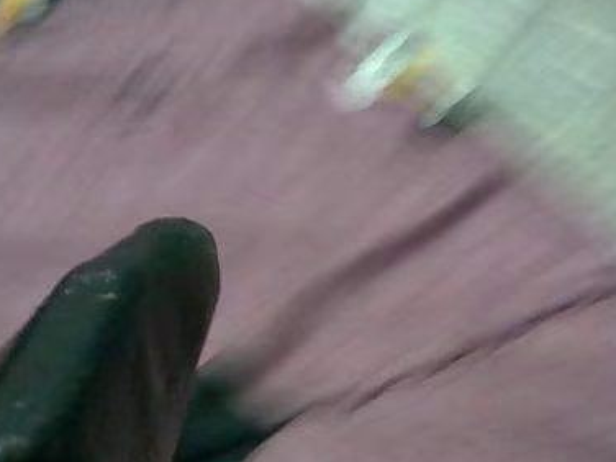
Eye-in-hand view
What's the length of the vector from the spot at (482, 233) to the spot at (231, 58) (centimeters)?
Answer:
Approx. 22.1 cm
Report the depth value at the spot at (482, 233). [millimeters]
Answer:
Approx. 243 mm
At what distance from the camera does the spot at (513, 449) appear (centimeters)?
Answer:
Approx. 16.8 cm
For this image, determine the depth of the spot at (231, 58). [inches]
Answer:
Approx. 15.9 in
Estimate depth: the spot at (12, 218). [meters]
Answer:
Approx. 0.289 m
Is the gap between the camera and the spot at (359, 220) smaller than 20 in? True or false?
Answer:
True
